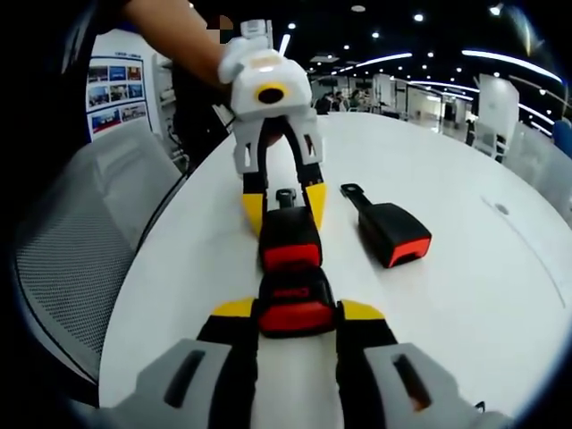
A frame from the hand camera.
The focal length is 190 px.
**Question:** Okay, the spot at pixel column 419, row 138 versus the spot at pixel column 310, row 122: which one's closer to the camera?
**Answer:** The spot at pixel column 310, row 122

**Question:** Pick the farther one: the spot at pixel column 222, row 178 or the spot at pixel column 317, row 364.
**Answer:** The spot at pixel column 222, row 178

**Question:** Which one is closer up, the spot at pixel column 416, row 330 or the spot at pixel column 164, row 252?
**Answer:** The spot at pixel column 416, row 330

